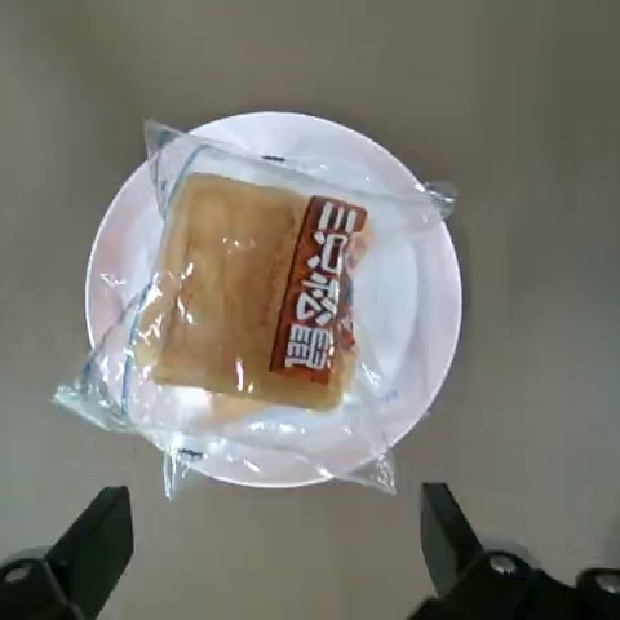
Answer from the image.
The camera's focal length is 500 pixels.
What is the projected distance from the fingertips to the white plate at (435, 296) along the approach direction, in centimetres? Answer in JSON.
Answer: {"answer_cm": 10.0}
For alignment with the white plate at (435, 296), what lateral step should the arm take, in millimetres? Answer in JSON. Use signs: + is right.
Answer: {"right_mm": 72}
